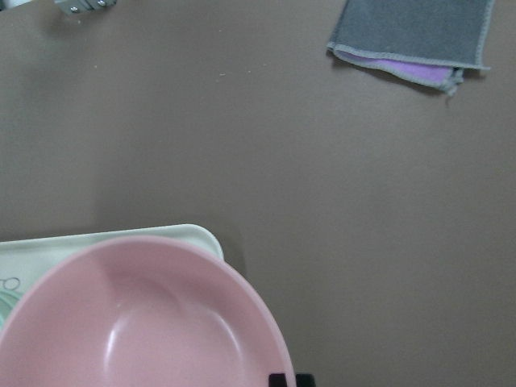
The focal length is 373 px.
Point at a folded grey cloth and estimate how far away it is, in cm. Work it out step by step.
Pixel: (411, 33)
Edges: (326, 48), (483, 48)
Span in the image = 483 - 326 = 157 px
Real span: about 13.7 cm
Distance = focal length * real span / span in the image = 373 * 13.7 / 157 = 32.5 cm
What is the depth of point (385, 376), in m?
0.300
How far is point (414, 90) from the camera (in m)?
0.337
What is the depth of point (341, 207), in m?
0.331
